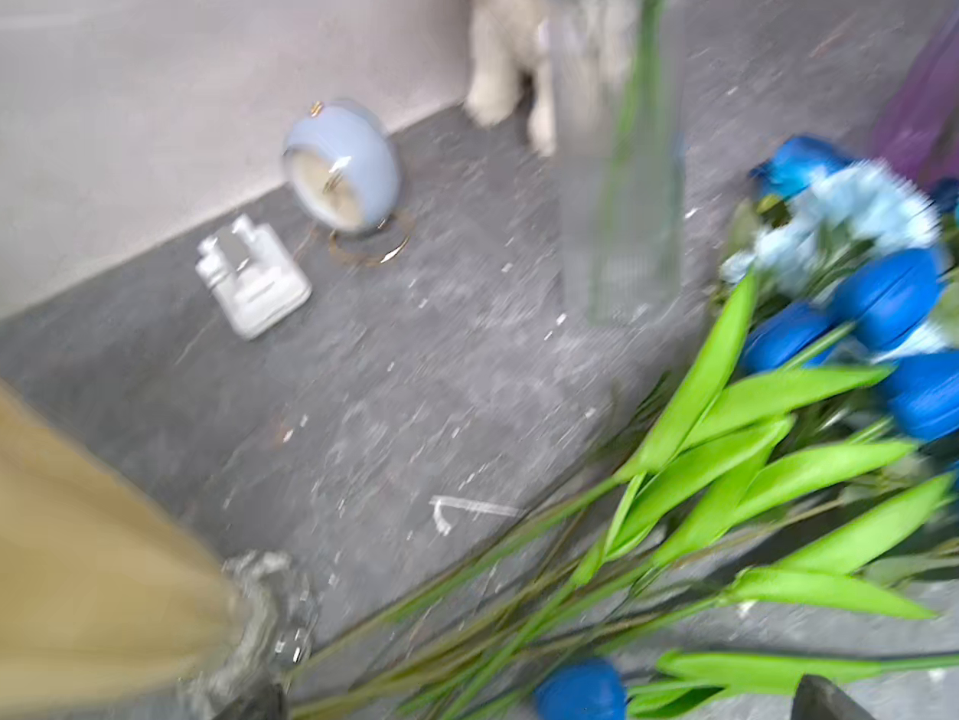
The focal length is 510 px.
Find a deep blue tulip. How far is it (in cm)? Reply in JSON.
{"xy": [581, 698], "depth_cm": 24.7}
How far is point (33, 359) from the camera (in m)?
0.460
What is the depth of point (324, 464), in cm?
36.3
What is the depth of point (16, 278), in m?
0.500
